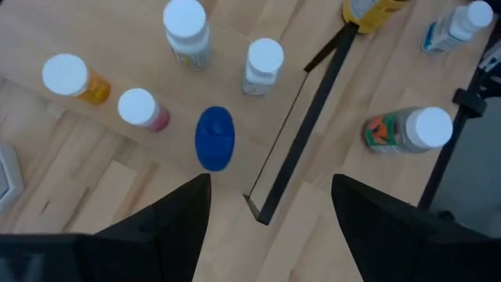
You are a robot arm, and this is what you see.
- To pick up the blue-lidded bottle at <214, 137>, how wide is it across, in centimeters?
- 4.0 centimeters.
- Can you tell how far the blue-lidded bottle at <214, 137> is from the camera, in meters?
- 0.256 meters.
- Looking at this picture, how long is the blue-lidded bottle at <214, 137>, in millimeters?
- 69 millimeters.
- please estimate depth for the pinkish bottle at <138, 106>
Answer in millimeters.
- 263 millimeters.
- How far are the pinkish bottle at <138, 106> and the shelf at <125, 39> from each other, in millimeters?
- 140 millimeters.
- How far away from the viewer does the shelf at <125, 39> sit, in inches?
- 13.4 inches.
